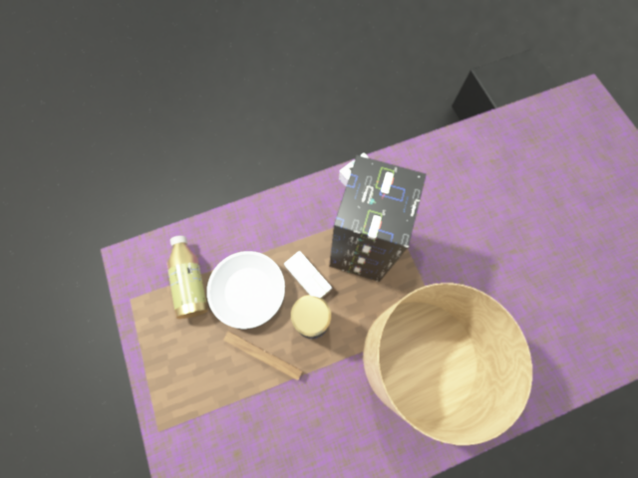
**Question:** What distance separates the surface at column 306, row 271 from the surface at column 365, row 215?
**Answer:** around 244 millimeters

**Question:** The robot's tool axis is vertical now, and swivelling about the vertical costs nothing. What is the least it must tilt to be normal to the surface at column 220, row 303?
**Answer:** around 50 degrees

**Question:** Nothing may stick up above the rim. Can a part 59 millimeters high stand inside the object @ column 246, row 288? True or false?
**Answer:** false

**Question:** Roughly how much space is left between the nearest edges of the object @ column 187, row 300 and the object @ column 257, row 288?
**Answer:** around 9 millimeters

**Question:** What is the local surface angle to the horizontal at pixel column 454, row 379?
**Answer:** around 0 degrees

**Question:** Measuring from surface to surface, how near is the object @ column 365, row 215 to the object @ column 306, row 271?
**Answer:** around 28 millimeters

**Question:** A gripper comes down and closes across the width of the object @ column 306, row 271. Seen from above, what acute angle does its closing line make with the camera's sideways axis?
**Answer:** around 41 degrees

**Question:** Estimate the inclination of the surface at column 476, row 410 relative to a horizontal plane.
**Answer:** around 90 degrees

